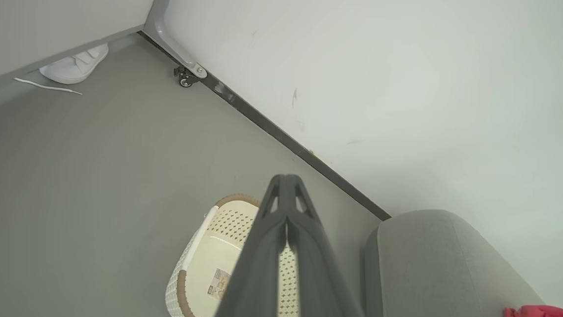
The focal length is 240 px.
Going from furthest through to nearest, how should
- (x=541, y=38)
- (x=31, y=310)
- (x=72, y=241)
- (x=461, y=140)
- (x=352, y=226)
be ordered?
(x=352, y=226)
(x=461, y=140)
(x=541, y=38)
(x=72, y=241)
(x=31, y=310)

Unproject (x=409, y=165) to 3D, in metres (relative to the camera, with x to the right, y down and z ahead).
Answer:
(0.445, 0.026, 0.823)

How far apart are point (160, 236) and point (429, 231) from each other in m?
0.65

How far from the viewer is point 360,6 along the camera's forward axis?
547 mm

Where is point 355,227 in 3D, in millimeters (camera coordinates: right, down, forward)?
(270, 254, 884)

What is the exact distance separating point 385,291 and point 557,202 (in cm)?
75.6

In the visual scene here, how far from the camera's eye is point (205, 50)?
27.67 inches

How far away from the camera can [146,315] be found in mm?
407

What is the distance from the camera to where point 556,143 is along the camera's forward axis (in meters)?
0.64

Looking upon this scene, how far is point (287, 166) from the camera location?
82.3 cm

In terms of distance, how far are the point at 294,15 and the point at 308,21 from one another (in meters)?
0.04

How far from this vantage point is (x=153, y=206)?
1.641 ft

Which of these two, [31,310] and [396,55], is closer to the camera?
[31,310]

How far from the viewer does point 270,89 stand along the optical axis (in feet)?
2.44

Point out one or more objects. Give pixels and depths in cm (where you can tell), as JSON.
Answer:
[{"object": "label", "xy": [220, 283]}, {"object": "white shoe", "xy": [75, 65], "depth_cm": 50.1}, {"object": "grey seat", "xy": [429, 263], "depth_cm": 57.7}, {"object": "black skirting", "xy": [295, 146], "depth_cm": 87.3}, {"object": "grey floor", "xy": [98, 173], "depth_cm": 46.8}, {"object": "caster", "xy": [186, 79], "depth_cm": 70.0}]

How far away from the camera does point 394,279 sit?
62.2cm

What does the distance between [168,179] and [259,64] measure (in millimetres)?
402

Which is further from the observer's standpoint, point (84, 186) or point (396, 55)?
point (396, 55)
